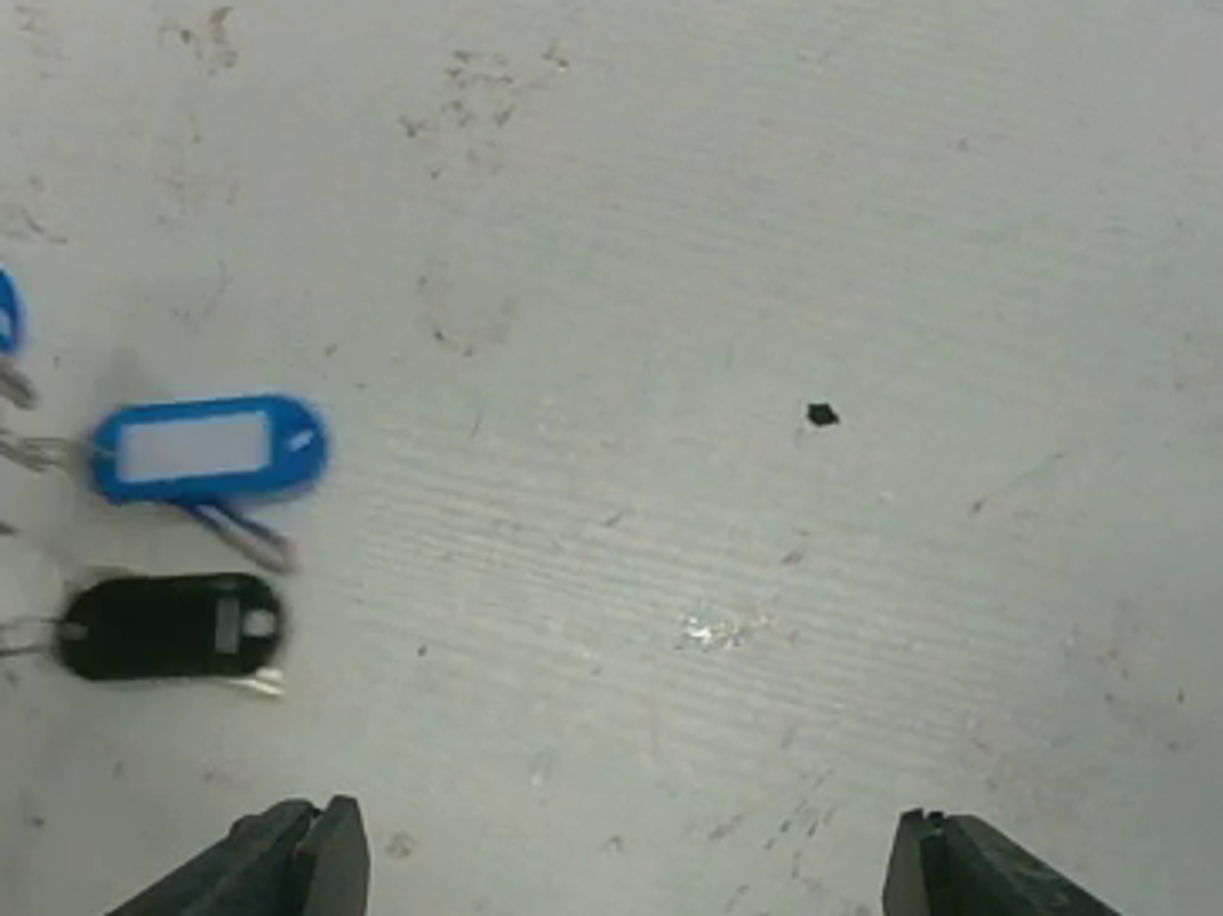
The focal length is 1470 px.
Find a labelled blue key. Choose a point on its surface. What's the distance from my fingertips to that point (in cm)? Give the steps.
Where the fingertips would meet: pixel (619, 831), depth: about 14.9 cm
Labelled blue key: pixel (237, 449), depth: about 30.4 cm
Forward = object depth - fingertip depth = 30.4 - 14.9 = 15.5 cm
Right of the fingertips: about -8.3 cm
Down from the fingertips: about -6.0 cm
Total distance = sqrt(forward^2 + right^2 + down^2) = sqrt(15.5^2 + (-8.3)^2 + (-6.0)^2) = 18.6 cm
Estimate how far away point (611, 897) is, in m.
0.283
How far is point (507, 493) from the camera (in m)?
0.299
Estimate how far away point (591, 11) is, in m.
0.311
